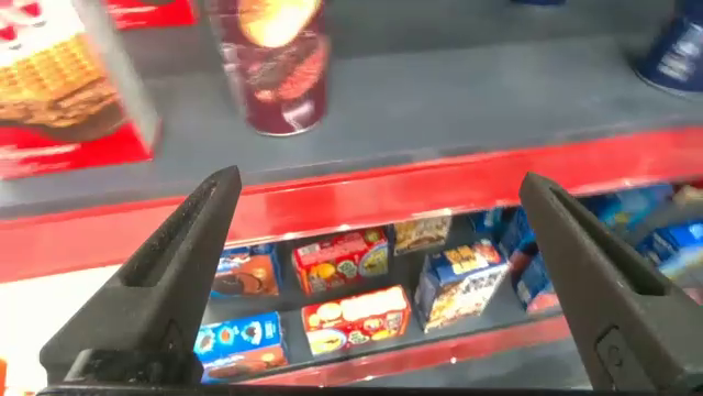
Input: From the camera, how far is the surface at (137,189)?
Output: Estimated at 22.3 centimeters.
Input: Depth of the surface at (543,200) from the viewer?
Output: Approximately 10.9 centimeters.
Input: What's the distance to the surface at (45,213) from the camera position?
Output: It's 21.8 centimeters away.
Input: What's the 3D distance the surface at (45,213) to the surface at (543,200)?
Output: Roughly 27.0 centimeters in a straight line.
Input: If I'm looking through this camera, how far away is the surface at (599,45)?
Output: It's about 34.8 centimeters away.
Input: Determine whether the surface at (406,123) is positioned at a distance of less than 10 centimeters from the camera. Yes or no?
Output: no
